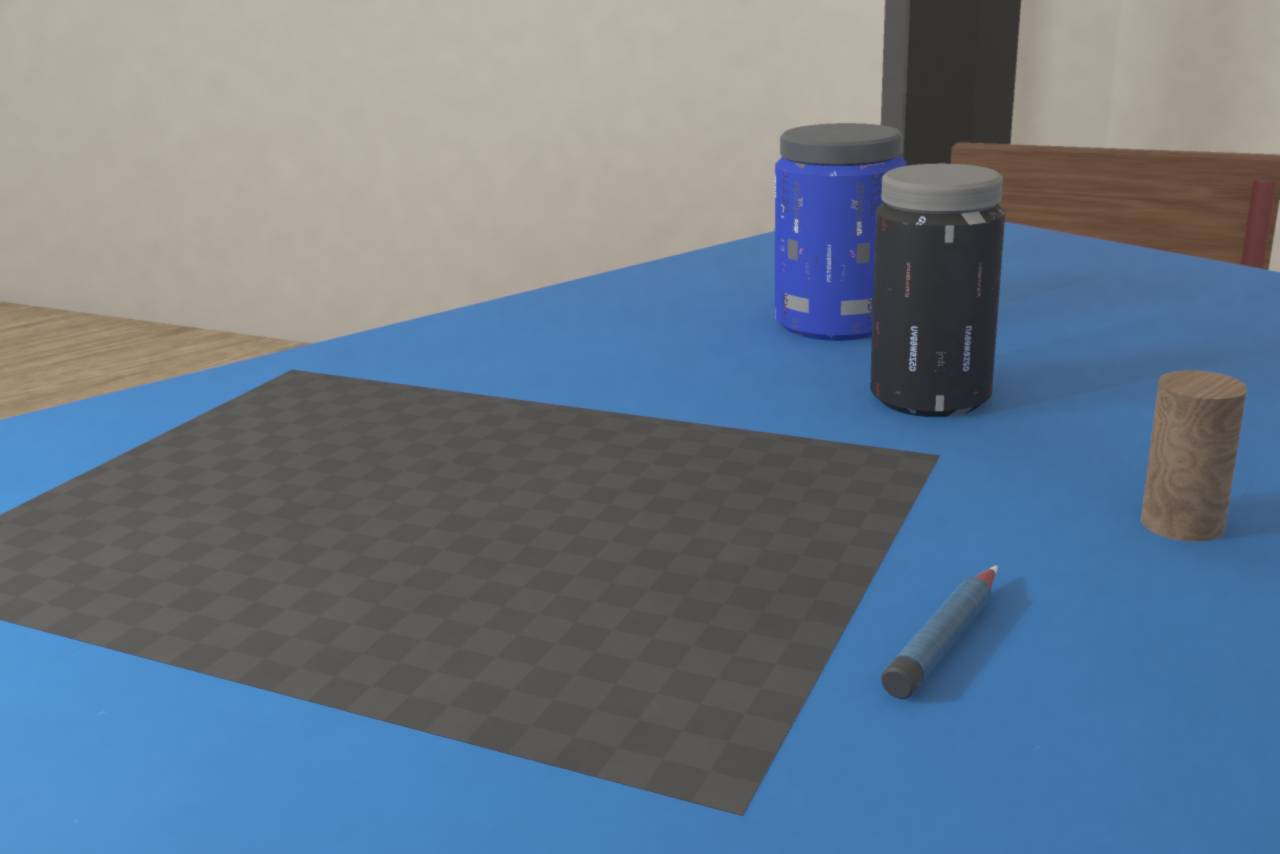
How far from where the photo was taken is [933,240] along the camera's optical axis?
64.0 cm

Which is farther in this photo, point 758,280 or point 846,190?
point 758,280

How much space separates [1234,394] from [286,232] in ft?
11.285

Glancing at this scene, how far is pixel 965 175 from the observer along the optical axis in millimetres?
654

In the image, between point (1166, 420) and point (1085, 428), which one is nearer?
point (1166, 420)

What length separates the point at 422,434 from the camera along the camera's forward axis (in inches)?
27.11

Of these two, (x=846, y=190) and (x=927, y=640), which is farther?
(x=846, y=190)

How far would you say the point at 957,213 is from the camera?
2.094ft

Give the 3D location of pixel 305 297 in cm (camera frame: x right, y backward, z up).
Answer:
(-100.7, -371.4, 39.0)

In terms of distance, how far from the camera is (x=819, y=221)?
778mm

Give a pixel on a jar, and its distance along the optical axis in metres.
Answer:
(829,226), 0.777 metres

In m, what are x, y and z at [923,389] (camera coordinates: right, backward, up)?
(0.154, -0.672, 0.020)

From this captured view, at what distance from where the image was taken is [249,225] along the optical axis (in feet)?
12.166

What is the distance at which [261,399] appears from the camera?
750mm

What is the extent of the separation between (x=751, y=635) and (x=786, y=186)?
1.273 feet

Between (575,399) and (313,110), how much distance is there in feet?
9.792

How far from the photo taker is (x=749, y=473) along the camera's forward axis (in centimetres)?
62.3

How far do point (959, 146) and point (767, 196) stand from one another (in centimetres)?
123.9
